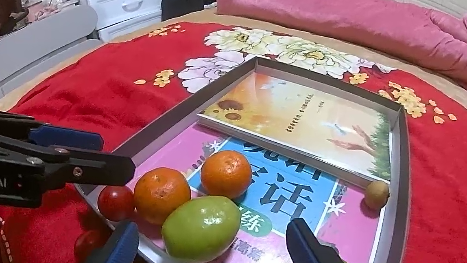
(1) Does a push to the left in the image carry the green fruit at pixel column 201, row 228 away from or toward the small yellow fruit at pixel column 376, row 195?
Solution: Away from.
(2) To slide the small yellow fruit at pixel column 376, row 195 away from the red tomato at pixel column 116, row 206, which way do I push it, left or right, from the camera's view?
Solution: Right.
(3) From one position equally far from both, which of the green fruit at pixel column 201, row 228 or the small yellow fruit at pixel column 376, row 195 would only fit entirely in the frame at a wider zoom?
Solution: The green fruit.
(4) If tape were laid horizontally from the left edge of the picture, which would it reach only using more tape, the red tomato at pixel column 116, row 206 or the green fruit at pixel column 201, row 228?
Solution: The green fruit.
